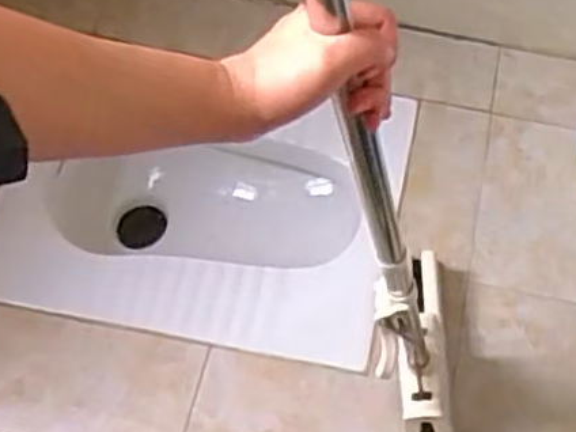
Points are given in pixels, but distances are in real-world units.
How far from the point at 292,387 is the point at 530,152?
1.461 ft

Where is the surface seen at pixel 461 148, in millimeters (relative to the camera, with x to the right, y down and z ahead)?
(239, -92, 1199)

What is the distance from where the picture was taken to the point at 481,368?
1066mm

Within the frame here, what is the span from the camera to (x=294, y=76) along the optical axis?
437 mm

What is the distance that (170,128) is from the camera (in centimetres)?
42.5

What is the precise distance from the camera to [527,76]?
1.253 meters

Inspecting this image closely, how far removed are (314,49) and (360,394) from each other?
69.0 centimetres

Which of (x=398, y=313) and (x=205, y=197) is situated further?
(x=205, y=197)

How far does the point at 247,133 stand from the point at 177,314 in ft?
2.225

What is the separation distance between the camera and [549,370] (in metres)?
1.061

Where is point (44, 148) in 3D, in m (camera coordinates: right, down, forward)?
(-0.107, -0.031, 0.407)

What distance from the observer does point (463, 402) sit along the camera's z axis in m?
1.054

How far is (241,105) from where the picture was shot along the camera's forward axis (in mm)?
433

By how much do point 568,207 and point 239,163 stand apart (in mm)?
469

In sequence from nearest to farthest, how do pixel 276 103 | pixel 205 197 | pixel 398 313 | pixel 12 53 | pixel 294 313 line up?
pixel 12 53
pixel 276 103
pixel 398 313
pixel 294 313
pixel 205 197

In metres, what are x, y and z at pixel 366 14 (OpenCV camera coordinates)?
(0.041, -0.105, 0.454)

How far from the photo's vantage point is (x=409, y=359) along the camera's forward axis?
35.91 inches

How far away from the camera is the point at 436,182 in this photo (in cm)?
118.4

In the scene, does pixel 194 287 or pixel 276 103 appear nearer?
pixel 276 103

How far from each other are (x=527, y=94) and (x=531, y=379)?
40.7 cm

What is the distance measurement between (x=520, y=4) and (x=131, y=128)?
0.880 meters

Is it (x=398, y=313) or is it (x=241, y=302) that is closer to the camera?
(x=398, y=313)

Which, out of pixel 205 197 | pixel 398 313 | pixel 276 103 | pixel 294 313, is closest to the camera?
pixel 276 103
